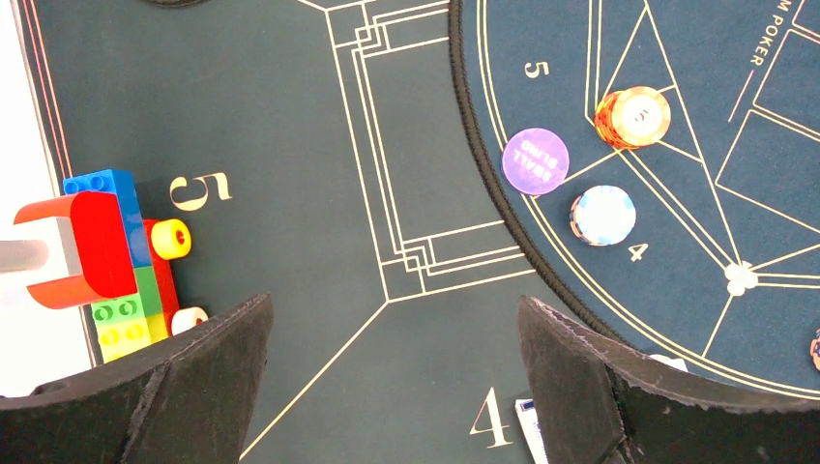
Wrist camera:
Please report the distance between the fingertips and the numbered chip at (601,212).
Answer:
About 0.189 m from the numbered chip at (601,212).
